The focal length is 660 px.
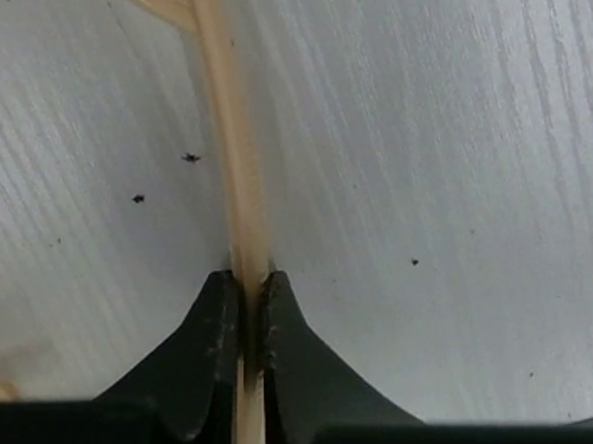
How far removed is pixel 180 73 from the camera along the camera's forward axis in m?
0.133

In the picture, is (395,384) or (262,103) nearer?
(262,103)

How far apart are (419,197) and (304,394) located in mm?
73

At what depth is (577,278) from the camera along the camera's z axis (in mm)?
152

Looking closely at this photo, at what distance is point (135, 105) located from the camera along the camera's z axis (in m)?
0.135

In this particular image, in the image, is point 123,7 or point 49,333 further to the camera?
point 49,333

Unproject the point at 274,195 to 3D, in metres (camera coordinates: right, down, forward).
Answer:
(-0.005, -0.006, 0.143)

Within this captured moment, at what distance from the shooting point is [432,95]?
13.7 cm

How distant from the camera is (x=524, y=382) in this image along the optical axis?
16.1 cm

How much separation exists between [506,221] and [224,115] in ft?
0.215

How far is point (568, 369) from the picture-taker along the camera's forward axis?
0.160 m

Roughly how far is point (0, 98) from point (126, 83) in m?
0.027

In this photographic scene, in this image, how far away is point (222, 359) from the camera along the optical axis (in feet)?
0.315

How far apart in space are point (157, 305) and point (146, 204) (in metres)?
0.025

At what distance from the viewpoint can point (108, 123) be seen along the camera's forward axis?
5.37 inches

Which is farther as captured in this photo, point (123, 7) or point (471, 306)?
point (471, 306)

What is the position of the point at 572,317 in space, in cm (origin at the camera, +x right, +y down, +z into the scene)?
(6.3, 2.2, 15.5)

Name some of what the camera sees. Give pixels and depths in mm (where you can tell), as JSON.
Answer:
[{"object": "thin beige plastic hanger", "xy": [227, 121]}, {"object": "white table", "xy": [504, 52], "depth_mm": 135}]
